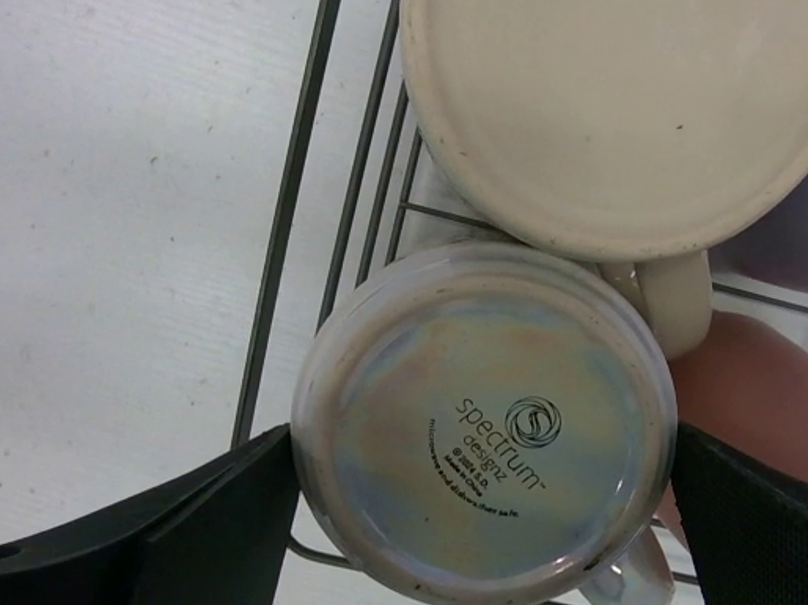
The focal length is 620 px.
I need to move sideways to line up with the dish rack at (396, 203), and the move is 3.6 centimetres to the left.
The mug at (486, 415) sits 2.1 centimetres from the gripper's fingertips.
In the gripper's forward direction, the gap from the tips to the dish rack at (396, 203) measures 12.6 centimetres.
